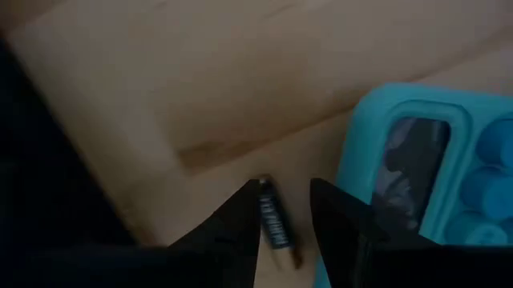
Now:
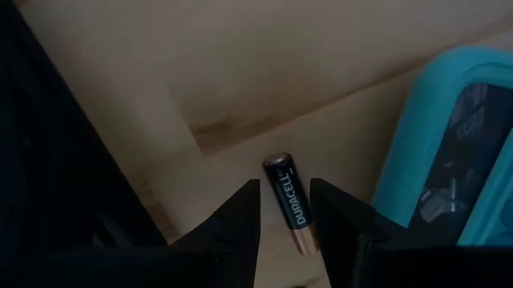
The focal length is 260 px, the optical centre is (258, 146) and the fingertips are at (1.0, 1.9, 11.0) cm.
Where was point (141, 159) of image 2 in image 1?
[126, 180]
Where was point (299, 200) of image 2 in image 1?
[279, 221]
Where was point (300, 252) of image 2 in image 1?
[280, 270]
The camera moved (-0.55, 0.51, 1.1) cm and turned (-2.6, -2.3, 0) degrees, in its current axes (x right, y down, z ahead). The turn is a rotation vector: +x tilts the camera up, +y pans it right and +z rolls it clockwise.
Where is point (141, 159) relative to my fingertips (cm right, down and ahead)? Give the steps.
In image 1: (126, 180)
Lens distortion: small
Without the rotation = (126, 180) rotated by (2.6, 2.3, 0) degrees = (139, 168)
Disparity in y = 168 − 159 = 9 px, too small to triangulate
Depth ≈ 13.0 cm
Right of the camera = (x − centre x) × depth / focal length = (141 − 258) × 13.0 / 260 = -5.8 cm
Down from the camera = (y − centre y) × depth / focal length = (159 − 146) × 13.0 / 260 = 0.7 cm
From the fingertips = (right, down, depth) − fingertips = (-5.8, 0.7, 13.0) − (1.0, 1.9, 11.0) = (-6.8, -1.2, 2.0) cm
Between the fingers? no
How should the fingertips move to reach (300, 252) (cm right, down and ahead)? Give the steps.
In image 1: (280, 270)
Lens distortion: small, but there's too little parallax to triangulate reliably
Depth ≈ 13.6 cm
Right of the camera = (x − centre x) × depth / focal length = (300 − 258) × 13.6 / 260 = 2.2 cm
Down from the camera = (y − centre y) × depth / focal length = (252 − 146) × 13.6 / 260 = 5.5 cm
From the fingertips = (right, down, depth) − fingertips = (2.2, 5.5, 13.6) − (1.0, 1.9, 11.0) = (1.2, 3.6, 2.6) cm
Between the fingers? no
